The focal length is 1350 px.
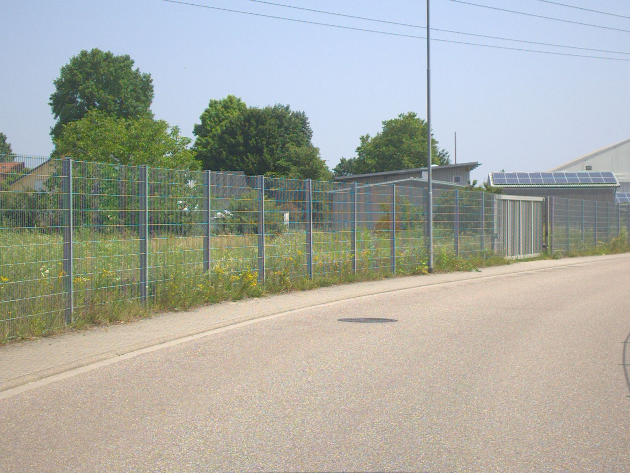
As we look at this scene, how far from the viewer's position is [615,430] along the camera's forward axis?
961cm

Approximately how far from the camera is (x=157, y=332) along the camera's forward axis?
643 inches

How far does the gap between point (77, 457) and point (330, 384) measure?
12.9 ft

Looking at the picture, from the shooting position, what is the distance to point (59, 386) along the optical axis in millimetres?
11611

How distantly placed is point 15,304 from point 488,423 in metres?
7.01

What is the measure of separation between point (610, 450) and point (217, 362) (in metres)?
5.45

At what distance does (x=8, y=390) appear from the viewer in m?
11.1

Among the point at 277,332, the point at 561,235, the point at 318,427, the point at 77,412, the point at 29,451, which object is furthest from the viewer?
the point at 561,235

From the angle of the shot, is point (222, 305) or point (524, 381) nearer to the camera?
point (524, 381)

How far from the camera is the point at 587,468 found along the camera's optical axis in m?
8.16

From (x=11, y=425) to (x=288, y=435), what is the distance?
2002 millimetres

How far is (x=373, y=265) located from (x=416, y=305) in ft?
23.0

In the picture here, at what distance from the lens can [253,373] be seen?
1271 centimetres

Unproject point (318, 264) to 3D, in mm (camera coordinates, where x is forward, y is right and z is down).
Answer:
(26107, 70, 540)

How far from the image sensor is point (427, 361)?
13.8 meters

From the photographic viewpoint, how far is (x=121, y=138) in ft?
225

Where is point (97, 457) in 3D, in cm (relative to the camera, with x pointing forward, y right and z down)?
(830, -133, 134)

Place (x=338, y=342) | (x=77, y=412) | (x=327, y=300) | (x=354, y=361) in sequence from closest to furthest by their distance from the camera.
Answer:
(x=77, y=412) < (x=354, y=361) < (x=338, y=342) < (x=327, y=300)

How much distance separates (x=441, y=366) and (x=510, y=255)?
25.8m

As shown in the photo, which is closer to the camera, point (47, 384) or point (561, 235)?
point (47, 384)

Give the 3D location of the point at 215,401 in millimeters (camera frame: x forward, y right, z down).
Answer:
(10796, -793, 1307)

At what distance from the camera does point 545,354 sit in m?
14.6
